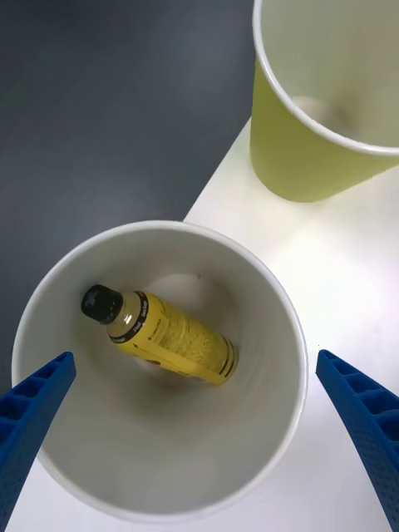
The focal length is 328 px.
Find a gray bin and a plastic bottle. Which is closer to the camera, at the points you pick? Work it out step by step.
Gray bin: at (157, 466), depth: about 27.2 cm
Plastic bottle: at (162, 333), depth: about 31.2 cm
Compare the depths: 27.2 < 31.2
Closer: gray bin
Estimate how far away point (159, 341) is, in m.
0.312
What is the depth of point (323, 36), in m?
0.364
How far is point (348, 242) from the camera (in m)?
0.455
